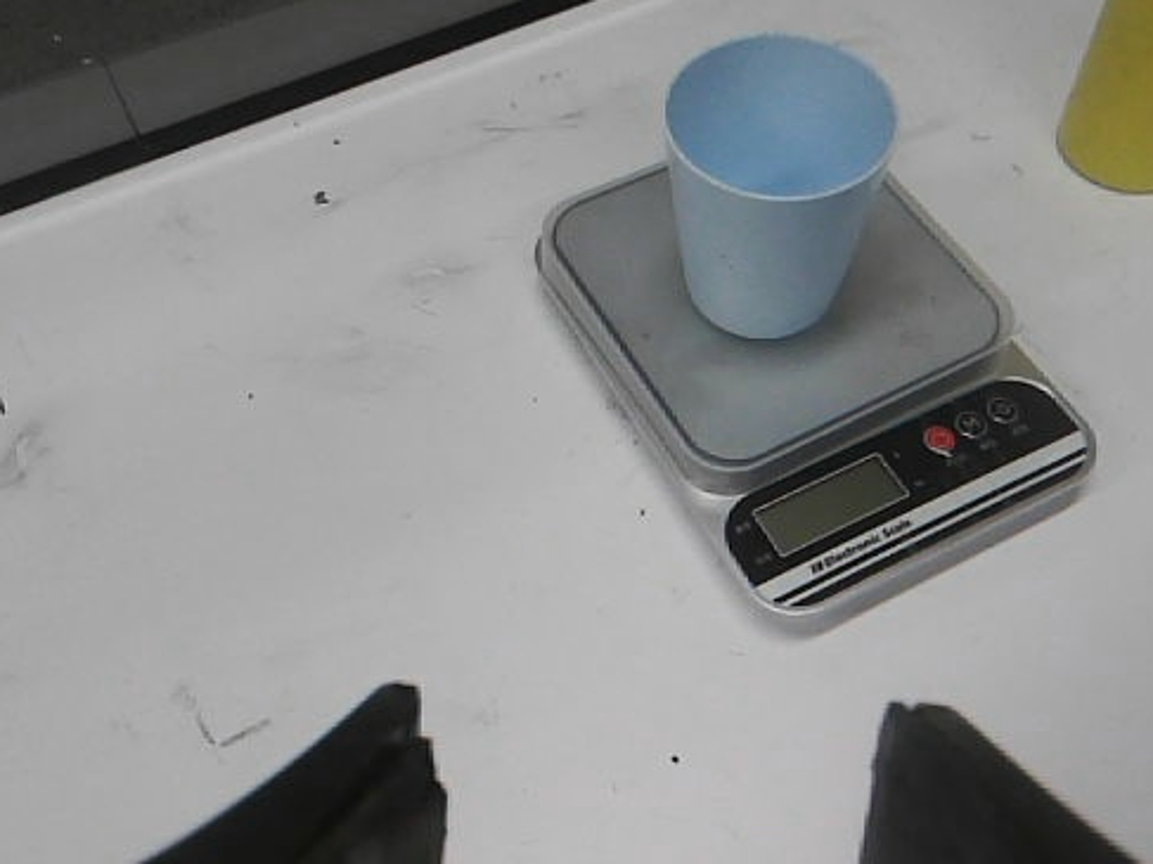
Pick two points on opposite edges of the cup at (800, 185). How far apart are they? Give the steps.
True size ~ 6.5 cm
Edge pixels: (671, 185), (877, 185)
Apparent size = 877 - 671 = 206 px
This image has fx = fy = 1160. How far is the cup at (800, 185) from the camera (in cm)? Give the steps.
Depth = focal length * true size / apparent size = 1160 * 6.5 / 206 = 36.6 cm
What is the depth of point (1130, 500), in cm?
43.8
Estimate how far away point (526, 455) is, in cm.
44.5
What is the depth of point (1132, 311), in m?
0.488
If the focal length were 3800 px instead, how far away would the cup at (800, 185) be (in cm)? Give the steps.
Depth = focal length * true size / apparent size = 3800 * 6.5 / 206 = 119.9 cm
